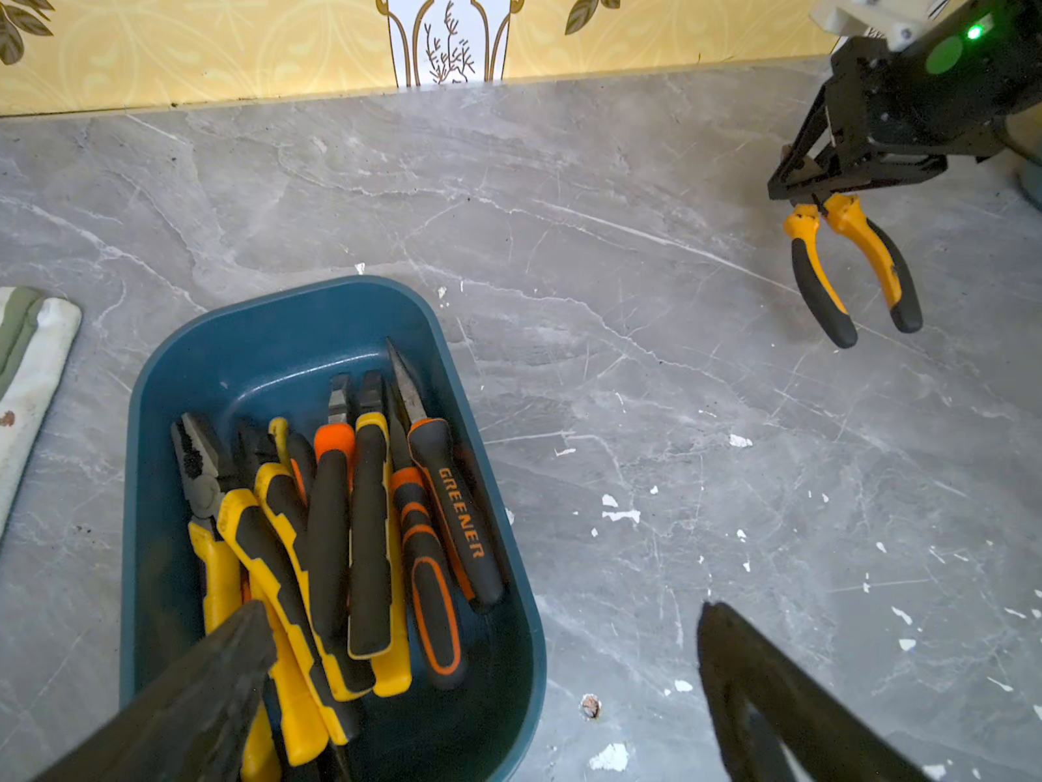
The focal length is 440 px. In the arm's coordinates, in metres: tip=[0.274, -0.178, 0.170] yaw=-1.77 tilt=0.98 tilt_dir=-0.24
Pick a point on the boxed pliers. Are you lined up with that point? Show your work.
Boxed pliers: pixel (371, 529)
Going straight down, the gripper lands at: (465, 633)
Offset right in the image ≈ -0.042 m
Offset up in the image ≈ 0.037 m
Image right, in the arm's axes = (cos(yaw), sin(yaw)) = (cos(-1.77), sin(-1.77)) = (-0.198, -0.980)
Image up, in the arm's axes = (-sin(yaw), cos(yaw)) = (0.980, -0.198)
Move = offset right × image right + offset up × image up = -0.042 × (-0.198, -0.980) + 0.037 × (0.980, -0.198) = (0.045, 0.034) m
New position = tip + move = (0.274, -0.178) + (0.045, 0.034) = (0.319, -0.144) m
Length of the move = √(0.045² + 0.034²) = 0.056 m
Lined up (within 0.02 m)? 0.056 ≥ 0.02, so no
